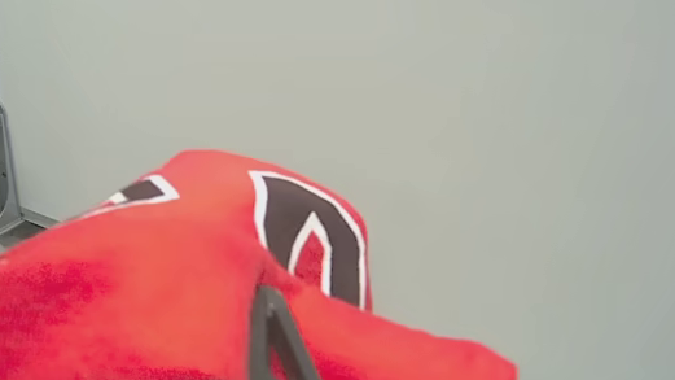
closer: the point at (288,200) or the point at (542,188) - the point at (288,200)
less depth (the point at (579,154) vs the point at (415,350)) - the point at (415,350)
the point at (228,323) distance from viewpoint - 3.4 inches
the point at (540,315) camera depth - 25.7 inches
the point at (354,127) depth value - 25.1 inches
